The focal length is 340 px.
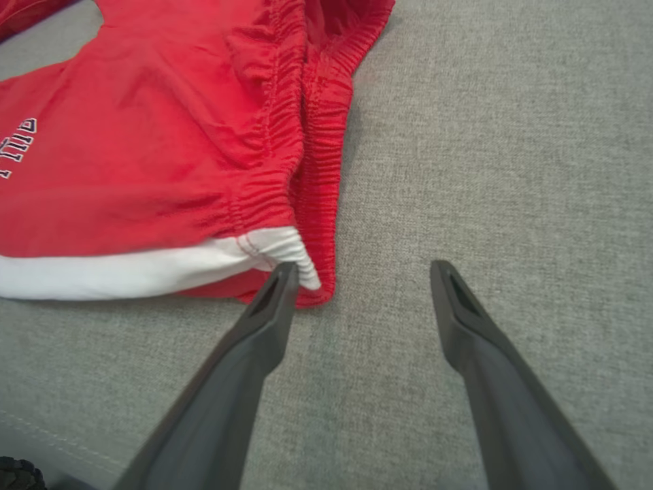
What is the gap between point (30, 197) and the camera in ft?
0.482

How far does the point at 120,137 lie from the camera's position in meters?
0.173

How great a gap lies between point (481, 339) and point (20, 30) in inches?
18.36

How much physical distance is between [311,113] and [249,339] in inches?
3.33

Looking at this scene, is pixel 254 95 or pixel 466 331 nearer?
pixel 466 331

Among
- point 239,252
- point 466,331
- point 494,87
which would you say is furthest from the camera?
point 494,87

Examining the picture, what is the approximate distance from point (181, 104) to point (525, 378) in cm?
16.7

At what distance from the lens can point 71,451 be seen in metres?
0.128

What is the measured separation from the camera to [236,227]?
114 mm

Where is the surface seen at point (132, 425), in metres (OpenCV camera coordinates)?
(-0.070, 0.065, 0.124)

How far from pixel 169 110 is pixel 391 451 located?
166 mm

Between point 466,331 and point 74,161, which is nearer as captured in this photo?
point 466,331

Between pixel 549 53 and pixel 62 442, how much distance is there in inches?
10.09

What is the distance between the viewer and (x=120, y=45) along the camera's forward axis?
20.3 centimetres

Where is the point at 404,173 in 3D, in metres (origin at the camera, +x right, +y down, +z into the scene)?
(0.031, -0.028, 0.129)

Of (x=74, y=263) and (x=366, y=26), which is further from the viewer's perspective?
(x=366, y=26)

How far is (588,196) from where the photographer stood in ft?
0.356

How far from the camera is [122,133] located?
17.3 cm

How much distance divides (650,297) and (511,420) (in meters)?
0.075

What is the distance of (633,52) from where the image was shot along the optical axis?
129 mm

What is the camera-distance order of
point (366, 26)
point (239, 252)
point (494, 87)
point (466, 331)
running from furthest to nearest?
1. point (366, 26)
2. point (494, 87)
3. point (239, 252)
4. point (466, 331)

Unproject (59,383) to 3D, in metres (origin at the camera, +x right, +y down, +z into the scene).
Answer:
(-0.107, 0.056, 0.139)

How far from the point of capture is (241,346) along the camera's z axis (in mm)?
76
